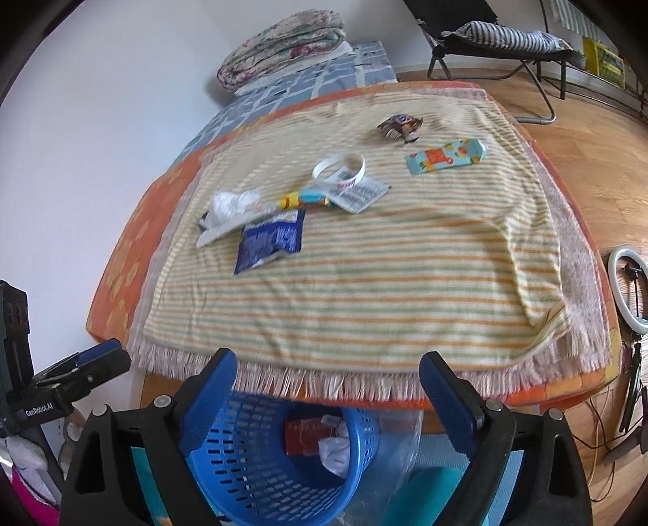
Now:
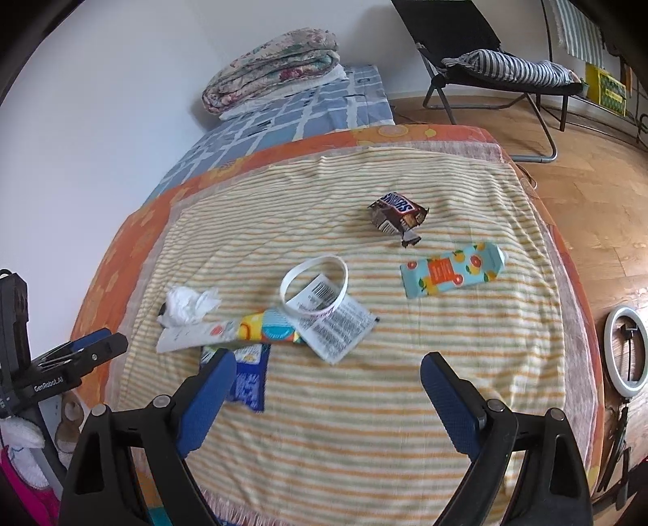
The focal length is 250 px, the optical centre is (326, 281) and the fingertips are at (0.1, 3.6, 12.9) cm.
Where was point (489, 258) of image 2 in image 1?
[473, 148]
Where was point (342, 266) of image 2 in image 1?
[360, 159]
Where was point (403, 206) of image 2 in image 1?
[403, 118]
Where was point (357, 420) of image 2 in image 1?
[381, 251]
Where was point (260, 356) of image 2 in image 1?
[297, 216]
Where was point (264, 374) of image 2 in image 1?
[300, 227]
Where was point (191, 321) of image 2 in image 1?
[233, 215]
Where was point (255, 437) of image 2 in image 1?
[290, 285]
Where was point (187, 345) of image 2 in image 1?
[229, 228]
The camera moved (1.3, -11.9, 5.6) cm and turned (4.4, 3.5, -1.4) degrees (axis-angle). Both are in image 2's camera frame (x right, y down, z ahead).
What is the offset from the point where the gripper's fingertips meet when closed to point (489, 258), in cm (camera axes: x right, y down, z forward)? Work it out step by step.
Match in image 1: (473, 148)
Lens distortion: too large to triangulate
Estimated depth ≈ 20.1 cm
Right of the camera ≈ 15.6 cm
Down from the camera ≈ -2.2 cm
From the fingertips = (right, down, depth) − fingertips = (15.6, -2.2, 20.1) − (0.1, 3.6, 12.9) = (15.5, -5.8, 7.2) cm
Between the fingers? no
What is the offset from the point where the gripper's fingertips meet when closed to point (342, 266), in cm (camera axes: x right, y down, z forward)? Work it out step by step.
Match in image 1: (360, 159)
Lens distortion: too large to triangulate
Estimated depth ≈ 25.2 cm
Right of the camera = (x − centre x) × depth ÷ focal length = (342 − 326) × 25.2 ÷ 250 = 1.6 cm
Down from the camera = (y − centre y) × depth ÷ focal length = (266 − 281) × 25.2 ÷ 250 = -1.5 cm
From the fingertips = (right, down, depth) − fingertips = (1.6, -1.5, 25.2) − (0.1, 3.6, 12.9) = (1.5, -5.1, 12.3) cm
Between the fingers? no
